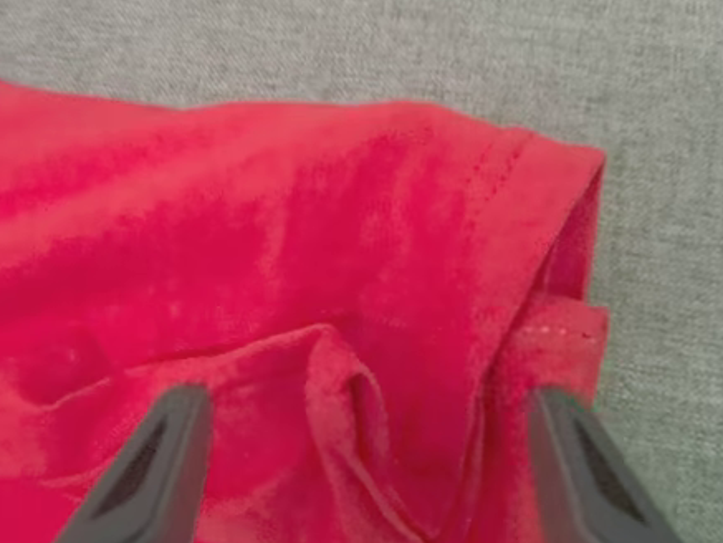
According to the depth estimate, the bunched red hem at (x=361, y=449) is 12 cm from the camera.
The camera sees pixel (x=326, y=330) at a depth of 13 cm.
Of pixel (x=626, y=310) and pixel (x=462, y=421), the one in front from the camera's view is pixel (x=462, y=421).
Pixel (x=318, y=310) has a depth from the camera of 13 cm.
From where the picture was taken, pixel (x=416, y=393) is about 13 cm away.
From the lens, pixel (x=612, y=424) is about 14 cm away.
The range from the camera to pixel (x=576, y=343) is 13 cm.
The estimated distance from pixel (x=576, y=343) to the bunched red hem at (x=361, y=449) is 4 cm.
